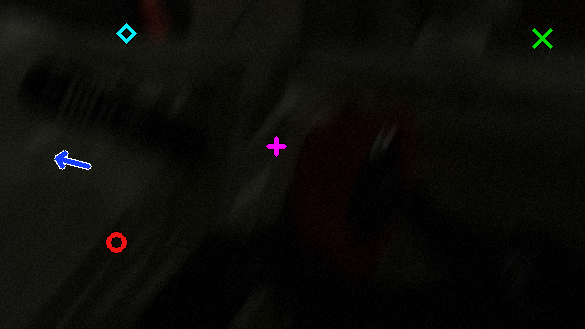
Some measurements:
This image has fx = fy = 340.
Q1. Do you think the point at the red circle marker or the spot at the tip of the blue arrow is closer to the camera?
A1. The spot at the tip of the blue arrow.

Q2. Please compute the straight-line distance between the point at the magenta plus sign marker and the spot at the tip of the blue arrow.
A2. 32 cm.

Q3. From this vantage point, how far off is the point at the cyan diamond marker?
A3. 50 cm.

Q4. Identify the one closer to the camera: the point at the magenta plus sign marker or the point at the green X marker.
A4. The point at the magenta plus sign marker.

